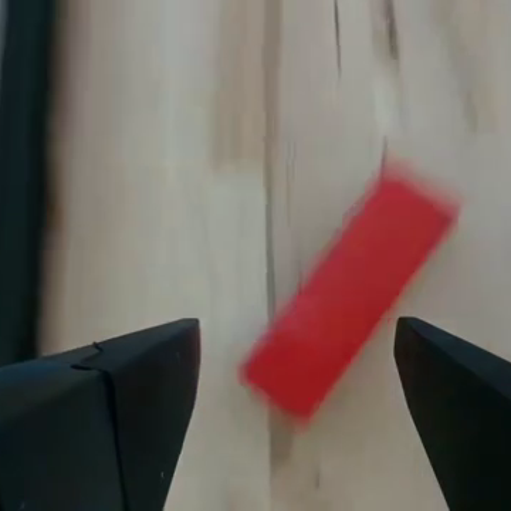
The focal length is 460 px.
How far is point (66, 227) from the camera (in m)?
0.192
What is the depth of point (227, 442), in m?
0.167
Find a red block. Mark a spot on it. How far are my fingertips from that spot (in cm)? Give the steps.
Where the fingertips would meet: at (298, 340), depth ≈ 11.0 cm
Red block: at (312, 341), depth ≈ 15.3 cm
Forward = object depth − fingertip depth = 15.3 − 11.0 = 4.3 cm
Right of the fingertips ≈ 0.9 cm
Down from the fingertips ≈ 0.8 cm
Distance = √(forward² + right² + down²) = √(4.3² + 0.9² + 0.8²) = 4.5 cm
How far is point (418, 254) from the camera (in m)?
0.152
